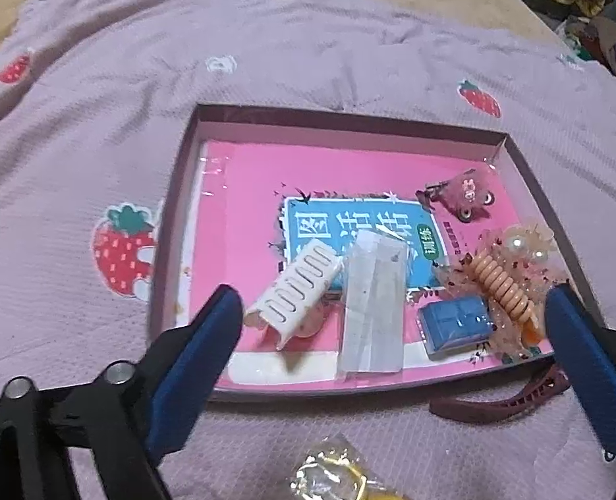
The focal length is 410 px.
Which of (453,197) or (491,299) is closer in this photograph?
(491,299)

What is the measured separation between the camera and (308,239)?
0.297 m

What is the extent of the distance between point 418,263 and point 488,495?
0.178 meters

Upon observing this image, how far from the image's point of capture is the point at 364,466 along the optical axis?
212 mm

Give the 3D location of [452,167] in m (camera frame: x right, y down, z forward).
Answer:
(0.138, -0.078, 0.366)

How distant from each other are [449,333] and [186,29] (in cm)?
42.9

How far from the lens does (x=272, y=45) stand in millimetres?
428

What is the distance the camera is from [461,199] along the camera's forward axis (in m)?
0.317

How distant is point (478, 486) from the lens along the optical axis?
209mm

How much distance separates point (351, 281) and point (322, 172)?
129 mm

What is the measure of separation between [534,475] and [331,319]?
0.579ft

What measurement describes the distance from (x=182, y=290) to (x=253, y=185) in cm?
10.5

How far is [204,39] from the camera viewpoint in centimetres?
41.3

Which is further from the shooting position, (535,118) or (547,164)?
(535,118)

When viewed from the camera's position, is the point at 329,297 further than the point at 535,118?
No

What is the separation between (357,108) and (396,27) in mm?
223

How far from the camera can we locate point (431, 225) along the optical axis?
0.318m

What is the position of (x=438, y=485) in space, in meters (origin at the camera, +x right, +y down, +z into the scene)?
(0.069, 0.147, 0.209)

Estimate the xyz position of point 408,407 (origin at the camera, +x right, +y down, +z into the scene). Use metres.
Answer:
(0.057, 0.099, 0.234)

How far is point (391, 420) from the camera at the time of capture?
0.752 feet

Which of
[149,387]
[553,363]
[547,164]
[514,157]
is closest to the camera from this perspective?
[149,387]

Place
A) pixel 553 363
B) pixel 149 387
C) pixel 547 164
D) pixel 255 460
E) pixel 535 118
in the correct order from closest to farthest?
pixel 149 387 → pixel 255 460 → pixel 553 363 → pixel 547 164 → pixel 535 118

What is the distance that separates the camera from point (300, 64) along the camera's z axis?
0.413 metres
